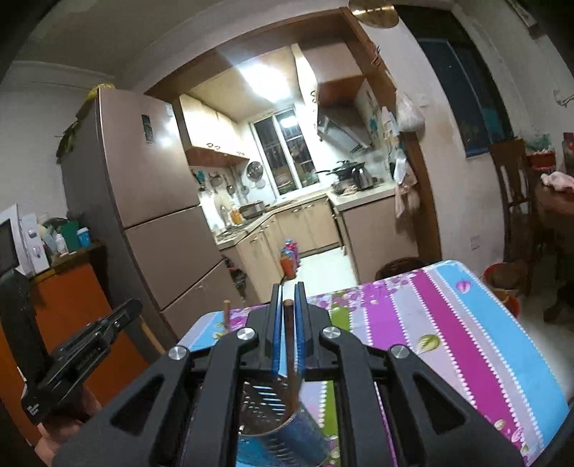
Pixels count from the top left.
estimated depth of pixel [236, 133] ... 2.99m
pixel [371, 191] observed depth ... 1.59m
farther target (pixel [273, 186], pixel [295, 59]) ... pixel [273, 186]
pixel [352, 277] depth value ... 2.11m
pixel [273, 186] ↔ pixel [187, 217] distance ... 2.52m
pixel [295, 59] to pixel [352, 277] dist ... 2.30m
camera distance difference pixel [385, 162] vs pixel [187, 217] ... 0.66m
